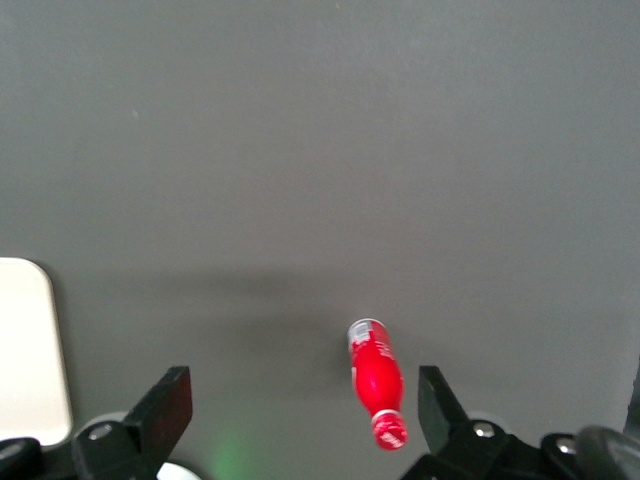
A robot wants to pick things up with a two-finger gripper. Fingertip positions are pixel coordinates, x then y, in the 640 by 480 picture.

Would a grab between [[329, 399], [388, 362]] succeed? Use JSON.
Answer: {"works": false, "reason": "misses"}

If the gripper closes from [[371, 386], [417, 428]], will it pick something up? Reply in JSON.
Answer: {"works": true}

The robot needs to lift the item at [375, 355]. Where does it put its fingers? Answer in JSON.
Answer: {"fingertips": [[354, 429], [411, 394]]}

